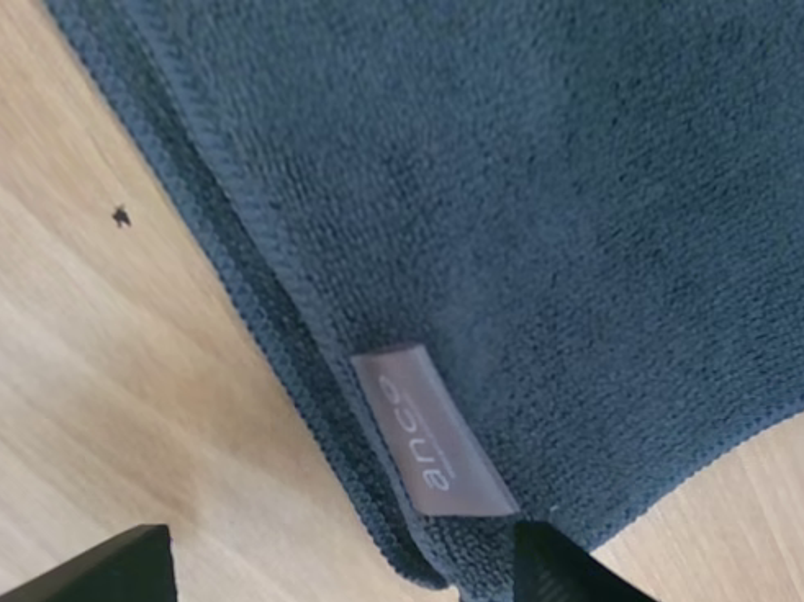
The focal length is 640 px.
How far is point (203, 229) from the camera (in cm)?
11.7
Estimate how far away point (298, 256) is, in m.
0.120
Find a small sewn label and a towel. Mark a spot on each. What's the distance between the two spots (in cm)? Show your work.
Small sewn label: pixel (433, 432), depth ≈ 12.9 cm
Towel: pixel (613, 197), depth ≈ 13.2 cm
Gap across the image ≈ 6.2 cm
Depth gap = 13.2 - 12.9 = 0.3 cm
Straight-line distance = sqrt(gap across the image^2 + depth gap^2) = sqrt(6.2^2 + 0.3^2) = 6.2 cm
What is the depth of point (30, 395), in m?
0.120
